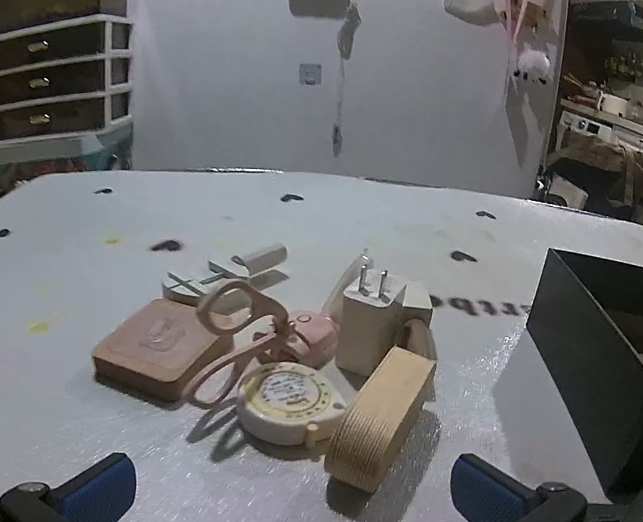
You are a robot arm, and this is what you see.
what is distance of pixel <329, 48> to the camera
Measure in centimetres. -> 114.8
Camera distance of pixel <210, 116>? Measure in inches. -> 47.8
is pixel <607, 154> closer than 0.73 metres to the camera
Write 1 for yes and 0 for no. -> 0
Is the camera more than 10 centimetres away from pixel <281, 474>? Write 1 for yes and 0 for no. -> 1
